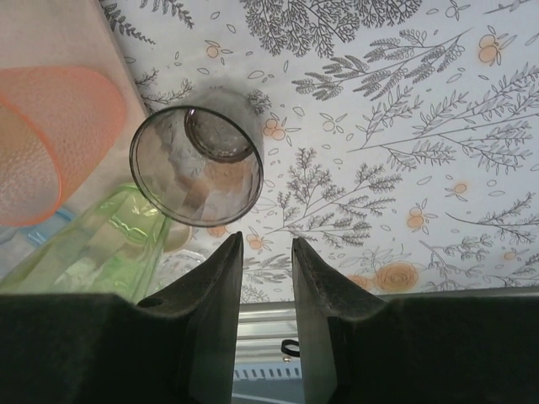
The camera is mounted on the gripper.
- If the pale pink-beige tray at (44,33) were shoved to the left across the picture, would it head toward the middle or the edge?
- The edge
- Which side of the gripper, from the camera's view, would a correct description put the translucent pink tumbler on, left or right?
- Left
